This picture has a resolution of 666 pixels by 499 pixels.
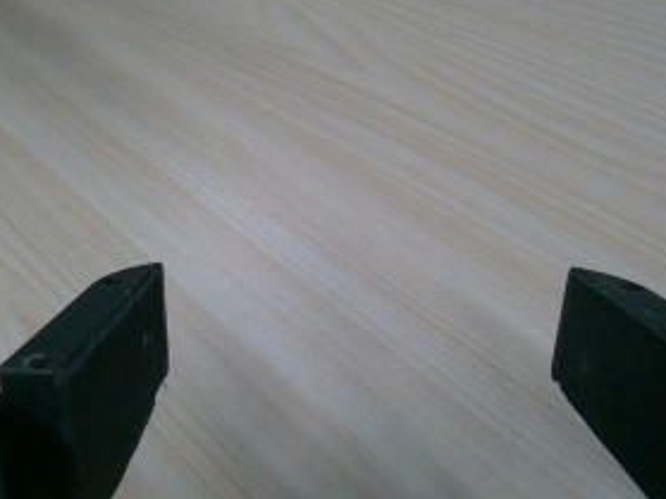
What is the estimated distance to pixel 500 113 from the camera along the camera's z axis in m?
0.219

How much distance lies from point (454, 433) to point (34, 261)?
0.448ft

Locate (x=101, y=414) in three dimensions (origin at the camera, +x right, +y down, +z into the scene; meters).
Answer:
(-0.032, 0.023, 0.069)

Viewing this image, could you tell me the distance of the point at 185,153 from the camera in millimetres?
196

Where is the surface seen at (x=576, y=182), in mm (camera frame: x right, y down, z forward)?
(89, -25, 194)

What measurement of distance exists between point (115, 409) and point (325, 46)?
21.2 centimetres

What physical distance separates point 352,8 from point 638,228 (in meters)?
0.176

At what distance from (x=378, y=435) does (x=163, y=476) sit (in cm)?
5.4

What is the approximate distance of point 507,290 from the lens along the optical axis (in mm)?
162

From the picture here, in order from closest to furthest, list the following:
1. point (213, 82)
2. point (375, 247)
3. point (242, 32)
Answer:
point (375, 247), point (213, 82), point (242, 32)

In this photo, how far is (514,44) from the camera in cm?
25.5

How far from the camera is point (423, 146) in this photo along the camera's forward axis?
204 mm

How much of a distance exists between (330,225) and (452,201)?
0.045 metres

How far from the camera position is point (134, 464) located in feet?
0.407

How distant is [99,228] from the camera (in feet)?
0.560

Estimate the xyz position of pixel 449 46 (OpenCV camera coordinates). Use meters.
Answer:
(0.055, -0.097, 0.251)

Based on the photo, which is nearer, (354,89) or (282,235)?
(282,235)

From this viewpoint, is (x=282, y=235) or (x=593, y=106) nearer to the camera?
(x=282, y=235)

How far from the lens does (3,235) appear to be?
0.167 meters

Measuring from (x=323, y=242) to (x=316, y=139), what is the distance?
5.3 centimetres

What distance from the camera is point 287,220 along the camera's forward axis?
17.7 centimetres

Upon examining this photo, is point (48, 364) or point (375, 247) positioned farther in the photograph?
point (375, 247)

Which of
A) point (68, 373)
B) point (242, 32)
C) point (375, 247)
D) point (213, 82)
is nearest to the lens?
point (68, 373)
